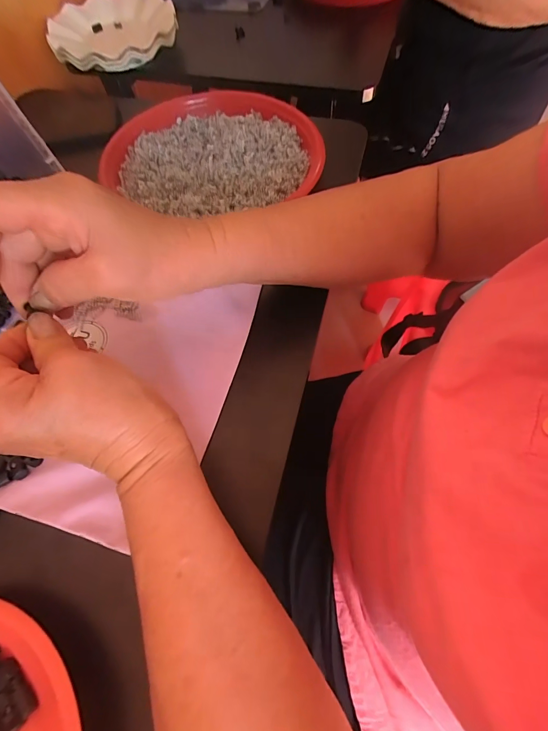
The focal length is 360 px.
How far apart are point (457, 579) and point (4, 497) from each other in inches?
11.48

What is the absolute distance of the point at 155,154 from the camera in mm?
413

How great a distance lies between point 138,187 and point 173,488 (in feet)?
1.116

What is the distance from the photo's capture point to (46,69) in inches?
21.73

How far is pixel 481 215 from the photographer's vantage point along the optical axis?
263mm

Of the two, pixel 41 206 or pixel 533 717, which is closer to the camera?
pixel 533 717

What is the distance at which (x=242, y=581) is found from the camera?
7.11 inches

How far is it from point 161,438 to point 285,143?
14.50 inches

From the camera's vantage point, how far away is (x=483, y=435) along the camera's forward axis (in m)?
0.188

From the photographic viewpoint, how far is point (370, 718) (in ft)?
0.963

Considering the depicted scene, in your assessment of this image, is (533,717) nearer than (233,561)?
Yes

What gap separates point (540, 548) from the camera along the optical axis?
5.53 inches

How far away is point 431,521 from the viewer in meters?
0.178

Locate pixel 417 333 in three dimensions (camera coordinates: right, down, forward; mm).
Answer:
(259, -57, 645)

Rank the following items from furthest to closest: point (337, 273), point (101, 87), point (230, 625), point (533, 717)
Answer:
point (101, 87) > point (337, 273) > point (230, 625) > point (533, 717)

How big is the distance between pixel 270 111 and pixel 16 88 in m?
0.440

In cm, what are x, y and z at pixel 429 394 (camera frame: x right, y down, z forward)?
(9.7, 1.9, 22.3)

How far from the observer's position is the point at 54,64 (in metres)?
0.547

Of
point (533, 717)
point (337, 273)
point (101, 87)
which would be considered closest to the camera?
point (533, 717)

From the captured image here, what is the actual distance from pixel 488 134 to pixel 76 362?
84.8 centimetres

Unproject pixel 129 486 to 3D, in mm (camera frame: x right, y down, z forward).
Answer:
(-76, 64, 189)

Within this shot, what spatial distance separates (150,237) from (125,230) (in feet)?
0.045

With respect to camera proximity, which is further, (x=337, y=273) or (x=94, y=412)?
(x=337, y=273)
